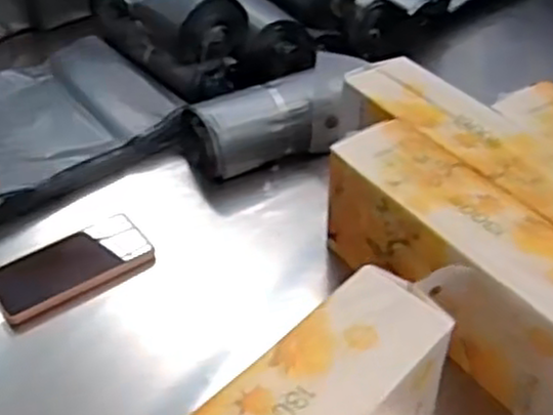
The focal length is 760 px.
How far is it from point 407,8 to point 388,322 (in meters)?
0.623

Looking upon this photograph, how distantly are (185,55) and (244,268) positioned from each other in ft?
0.969

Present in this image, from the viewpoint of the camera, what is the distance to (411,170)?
2.309ft

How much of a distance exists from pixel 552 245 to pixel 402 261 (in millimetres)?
133

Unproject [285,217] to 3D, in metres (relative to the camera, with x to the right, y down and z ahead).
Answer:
(0.009, 0.012, 0.858)

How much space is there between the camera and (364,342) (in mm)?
546

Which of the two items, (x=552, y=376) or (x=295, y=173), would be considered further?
(x=295, y=173)

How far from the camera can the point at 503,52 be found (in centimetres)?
121.0

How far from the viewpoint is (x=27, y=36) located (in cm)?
117.8

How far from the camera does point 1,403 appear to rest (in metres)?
0.657

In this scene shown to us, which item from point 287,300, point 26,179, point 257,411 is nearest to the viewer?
point 257,411

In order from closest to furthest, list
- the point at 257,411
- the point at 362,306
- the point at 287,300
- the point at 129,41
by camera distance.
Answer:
the point at 257,411
the point at 362,306
the point at 287,300
the point at 129,41

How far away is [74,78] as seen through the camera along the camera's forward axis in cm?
100.8

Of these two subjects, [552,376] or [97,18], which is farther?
[97,18]

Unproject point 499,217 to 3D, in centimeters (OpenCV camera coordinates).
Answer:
(19.2, 0.9, 66.0)

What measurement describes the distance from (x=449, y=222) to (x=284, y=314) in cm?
18.9

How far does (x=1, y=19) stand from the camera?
3.718 ft

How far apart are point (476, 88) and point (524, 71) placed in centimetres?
8.3

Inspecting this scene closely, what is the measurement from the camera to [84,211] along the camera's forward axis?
2.786ft

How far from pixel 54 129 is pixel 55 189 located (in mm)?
112

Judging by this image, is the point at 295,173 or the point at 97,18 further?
the point at 97,18

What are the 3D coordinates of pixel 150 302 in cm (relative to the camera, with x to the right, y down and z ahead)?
(-12.6, 9.5, 75.0)

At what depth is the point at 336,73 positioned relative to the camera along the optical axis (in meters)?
0.879
